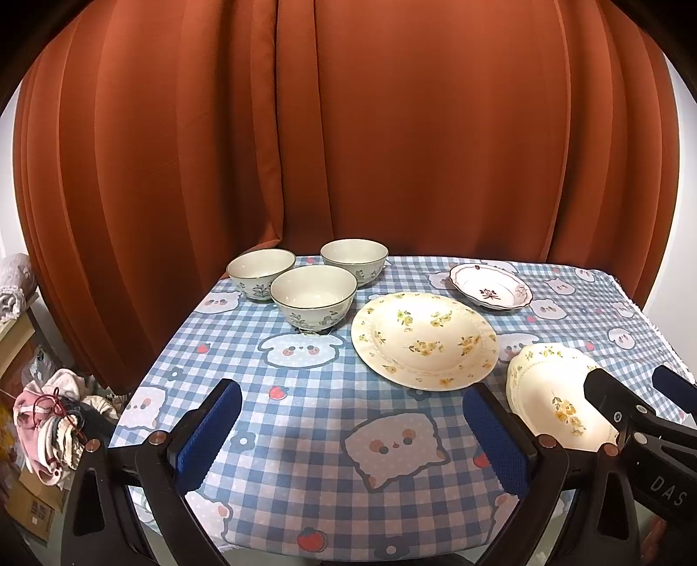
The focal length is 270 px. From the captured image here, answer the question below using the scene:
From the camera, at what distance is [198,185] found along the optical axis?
1.540ft

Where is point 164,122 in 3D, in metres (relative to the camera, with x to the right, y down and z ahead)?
(-0.406, -0.394, 0.371)

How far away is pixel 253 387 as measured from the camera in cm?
30.5

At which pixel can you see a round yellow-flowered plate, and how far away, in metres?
(424, 340), 0.372 metres

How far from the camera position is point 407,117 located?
44.3cm

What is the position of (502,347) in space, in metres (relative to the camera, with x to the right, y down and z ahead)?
(0.231, 0.066, 0.363)

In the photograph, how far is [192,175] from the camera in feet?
1.47

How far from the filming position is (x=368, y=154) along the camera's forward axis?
1.613 ft

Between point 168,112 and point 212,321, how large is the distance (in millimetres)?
474

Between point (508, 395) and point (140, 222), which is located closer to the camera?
point (508, 395)

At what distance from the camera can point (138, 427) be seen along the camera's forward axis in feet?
0.75

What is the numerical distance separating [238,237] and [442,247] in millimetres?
515

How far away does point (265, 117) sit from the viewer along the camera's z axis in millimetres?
401

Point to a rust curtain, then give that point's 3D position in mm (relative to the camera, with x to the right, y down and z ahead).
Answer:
[348, 130], at (-5, -350, 458)

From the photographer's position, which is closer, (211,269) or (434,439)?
(434,439)

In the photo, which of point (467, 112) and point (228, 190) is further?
point (228, 190)

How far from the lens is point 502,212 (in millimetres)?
560

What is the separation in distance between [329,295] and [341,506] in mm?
296

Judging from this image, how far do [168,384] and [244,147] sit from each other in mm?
518
